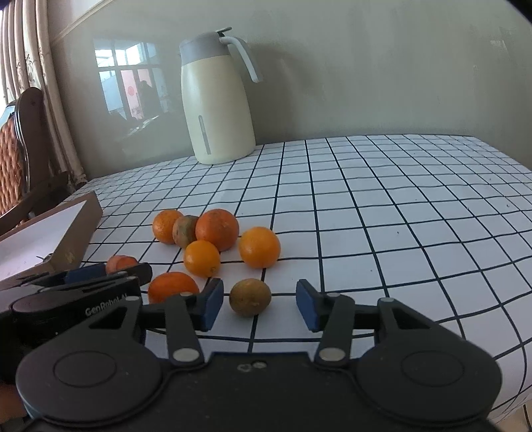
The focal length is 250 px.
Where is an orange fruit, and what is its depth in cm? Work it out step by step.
Position in the image: (259, 245)
Endpoints: (238, 247), (280, 247)
Apparent size = 280 − 238 = 42 px
True size ≈ 3.4 cm
Depth = focal length × true size / apparent size = 250 × 3.4 / 42 = 20.2 cm
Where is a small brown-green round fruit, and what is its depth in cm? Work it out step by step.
Position in the image: (250, 296)
Endpoints: (236, 283), (263, 310)
Apparent size = √((263 − 236)² + (310 − 283)²) = 38 px
True size ≈ 2.6 cm
Depth = focal length × true size / apparent size = 250 × 2.6 / 38 = 17.1 cm
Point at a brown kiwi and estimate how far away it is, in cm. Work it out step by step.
Position in the image: (183, 230)
Endpoints: (183, 248), (186, 215)
Apparent size = √((186 − 183)² + (248 − 215)²) = 33 px
True size ≈ 3.3 cm
Depth = focal length × true size / apparent size = 250 × 3.3 / 33 = 25.0 cm
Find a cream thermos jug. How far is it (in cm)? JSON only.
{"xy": [215, 102], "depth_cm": 41.8}
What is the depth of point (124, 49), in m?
0.471
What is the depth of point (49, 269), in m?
0.191
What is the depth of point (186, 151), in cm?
61.3
